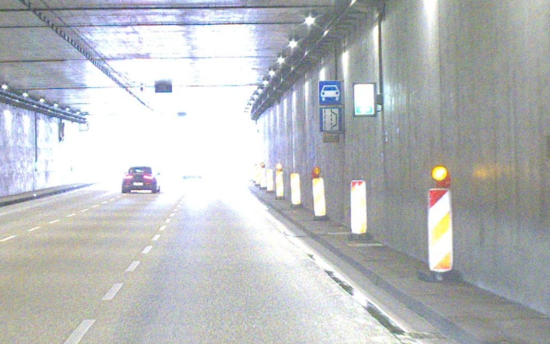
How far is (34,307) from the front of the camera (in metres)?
20.1

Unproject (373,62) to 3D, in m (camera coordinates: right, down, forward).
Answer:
(2.10, -2.31, 39.37)

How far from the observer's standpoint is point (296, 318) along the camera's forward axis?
19.0m

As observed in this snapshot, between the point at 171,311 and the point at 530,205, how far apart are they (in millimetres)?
3960

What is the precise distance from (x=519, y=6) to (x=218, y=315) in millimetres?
4630

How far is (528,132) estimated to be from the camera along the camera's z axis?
19.7 meters

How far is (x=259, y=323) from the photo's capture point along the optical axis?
18267 mm

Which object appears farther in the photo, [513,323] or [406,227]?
[406,227]

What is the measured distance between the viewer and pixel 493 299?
19420mm

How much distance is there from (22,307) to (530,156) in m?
5.72

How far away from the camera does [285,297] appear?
21.9 m

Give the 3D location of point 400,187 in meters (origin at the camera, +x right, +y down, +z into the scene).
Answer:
(2.34, 0.29, 34.50)

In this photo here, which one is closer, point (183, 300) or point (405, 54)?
point (183, 300)

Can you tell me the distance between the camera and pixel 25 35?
167 feet

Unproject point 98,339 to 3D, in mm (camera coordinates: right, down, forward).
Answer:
(-1603, 1513, 16680)

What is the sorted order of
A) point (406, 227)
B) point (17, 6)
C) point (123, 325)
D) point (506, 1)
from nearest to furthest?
1. point (123, 325)
2. point (506, 1)
3. point (406, 227)
4. point (17, 6)

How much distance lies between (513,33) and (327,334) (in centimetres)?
494

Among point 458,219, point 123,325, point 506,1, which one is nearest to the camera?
point 123,325

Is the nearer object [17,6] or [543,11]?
[543,11]

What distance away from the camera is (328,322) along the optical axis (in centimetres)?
1855

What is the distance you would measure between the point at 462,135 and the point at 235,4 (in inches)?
688

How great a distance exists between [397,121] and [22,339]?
19.2 m

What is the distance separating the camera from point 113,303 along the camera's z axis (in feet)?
68.7
